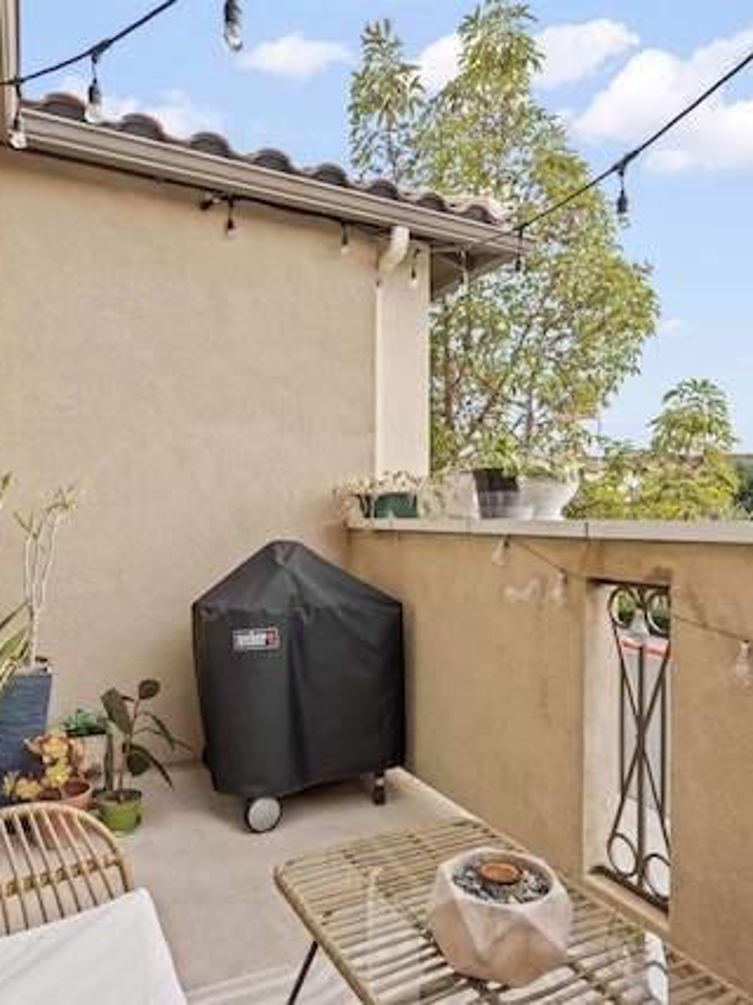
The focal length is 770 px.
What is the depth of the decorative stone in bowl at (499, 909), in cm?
127.6
